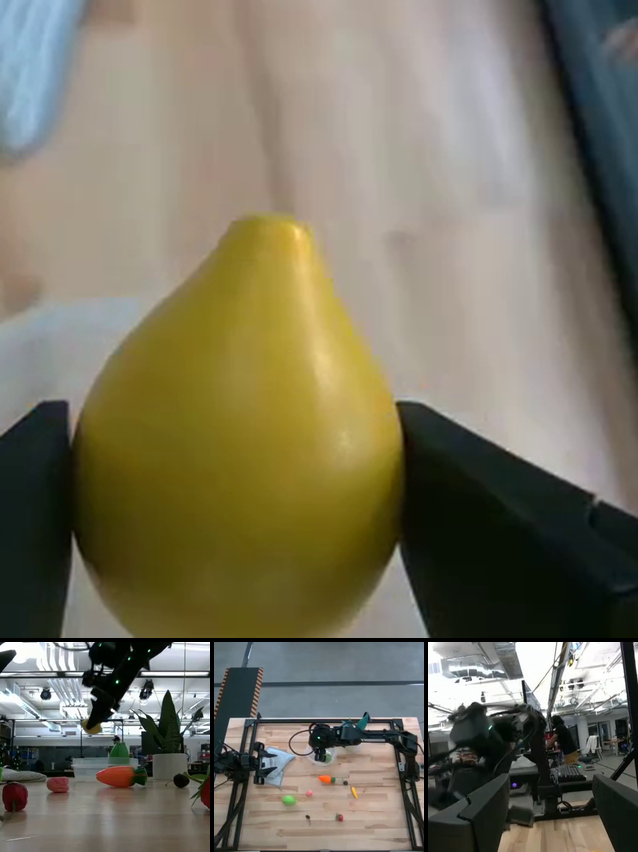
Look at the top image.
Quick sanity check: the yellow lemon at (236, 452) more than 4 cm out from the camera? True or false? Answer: true
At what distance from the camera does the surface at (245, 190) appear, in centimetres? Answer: 28.4 cm
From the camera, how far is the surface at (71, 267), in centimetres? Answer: 24.8 cm
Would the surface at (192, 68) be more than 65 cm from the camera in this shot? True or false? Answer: false
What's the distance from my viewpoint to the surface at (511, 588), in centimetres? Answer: 8.0 cm
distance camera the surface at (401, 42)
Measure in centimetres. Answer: 33.4 cm
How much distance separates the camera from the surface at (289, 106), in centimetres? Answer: 30.2 cm
